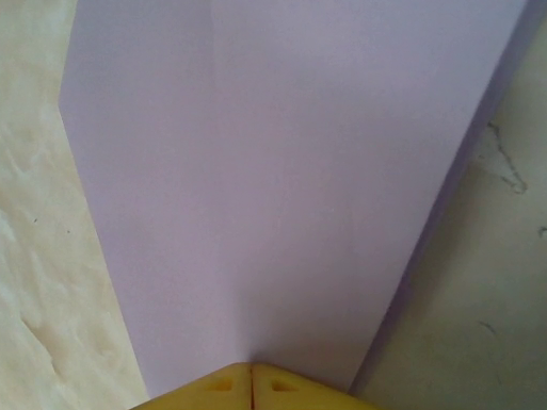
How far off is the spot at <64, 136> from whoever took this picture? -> approximately 0.116m
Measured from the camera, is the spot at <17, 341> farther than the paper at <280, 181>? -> yes
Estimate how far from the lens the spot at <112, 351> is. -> approximately 0.116m
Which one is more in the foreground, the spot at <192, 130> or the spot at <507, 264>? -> the spot at <507, 264>
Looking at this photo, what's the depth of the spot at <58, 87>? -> approximately 0.114m
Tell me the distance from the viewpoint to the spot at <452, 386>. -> approximately 0.072m
